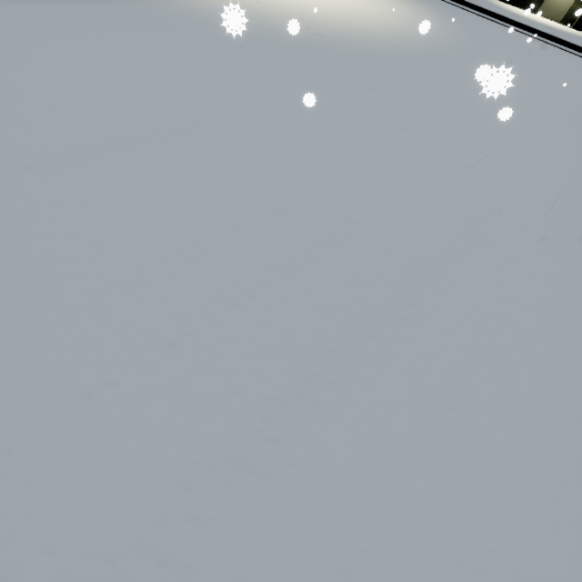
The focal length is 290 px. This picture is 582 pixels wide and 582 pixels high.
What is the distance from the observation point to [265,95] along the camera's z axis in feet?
17.3

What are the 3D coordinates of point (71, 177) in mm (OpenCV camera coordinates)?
(-2422, -1248, 3209)

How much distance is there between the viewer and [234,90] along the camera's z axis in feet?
17.0

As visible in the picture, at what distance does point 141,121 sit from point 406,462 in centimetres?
509

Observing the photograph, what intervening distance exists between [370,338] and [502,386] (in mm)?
1282

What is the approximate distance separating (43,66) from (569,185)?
29.9 feet

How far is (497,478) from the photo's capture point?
2197 mm

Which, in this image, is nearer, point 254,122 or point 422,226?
point 422,226

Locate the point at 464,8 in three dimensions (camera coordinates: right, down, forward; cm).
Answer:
(906, -1477, 1522)

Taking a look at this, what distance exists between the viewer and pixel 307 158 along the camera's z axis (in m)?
4.28

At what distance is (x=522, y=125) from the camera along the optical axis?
6750 millimetres

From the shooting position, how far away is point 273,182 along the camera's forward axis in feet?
12.5

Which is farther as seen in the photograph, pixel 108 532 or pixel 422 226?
pixel 422 226

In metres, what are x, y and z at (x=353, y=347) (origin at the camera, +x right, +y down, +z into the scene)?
(0.56, 0.51, 2.63)

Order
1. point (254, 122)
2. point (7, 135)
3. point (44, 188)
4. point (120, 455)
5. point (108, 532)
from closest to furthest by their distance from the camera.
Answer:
point (108, 532)
point (120, 455)
point (44, 188)
point (7, 135)
point (254, 122)

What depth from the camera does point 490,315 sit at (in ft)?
10.3

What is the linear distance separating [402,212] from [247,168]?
216 cm

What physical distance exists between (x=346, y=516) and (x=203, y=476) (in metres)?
0.97

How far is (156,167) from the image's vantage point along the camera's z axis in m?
3.58

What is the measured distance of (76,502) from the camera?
1719 mm

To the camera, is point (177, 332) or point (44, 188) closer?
point (177, 332)

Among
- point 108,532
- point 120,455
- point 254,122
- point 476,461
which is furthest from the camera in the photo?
point 254,122

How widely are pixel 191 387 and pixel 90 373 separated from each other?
28.6 inches
